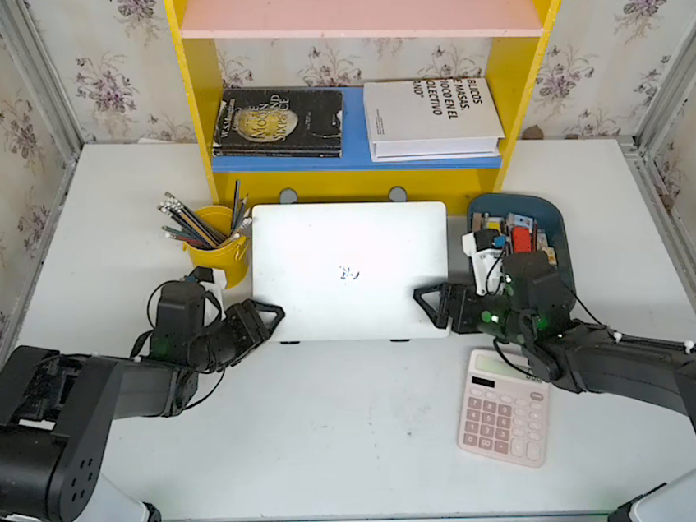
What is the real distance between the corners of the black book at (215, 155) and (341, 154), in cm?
20.9
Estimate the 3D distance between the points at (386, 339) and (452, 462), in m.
0.20
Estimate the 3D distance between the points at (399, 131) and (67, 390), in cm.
63.8
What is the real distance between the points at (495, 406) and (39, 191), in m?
0.90
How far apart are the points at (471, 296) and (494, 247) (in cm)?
7.6
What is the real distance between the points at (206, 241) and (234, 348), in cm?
20.3
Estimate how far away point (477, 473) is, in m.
0.84
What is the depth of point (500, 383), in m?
0.88
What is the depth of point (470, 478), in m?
0.83
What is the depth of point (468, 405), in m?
0.87
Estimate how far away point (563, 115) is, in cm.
124.3
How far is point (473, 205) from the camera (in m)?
1.05
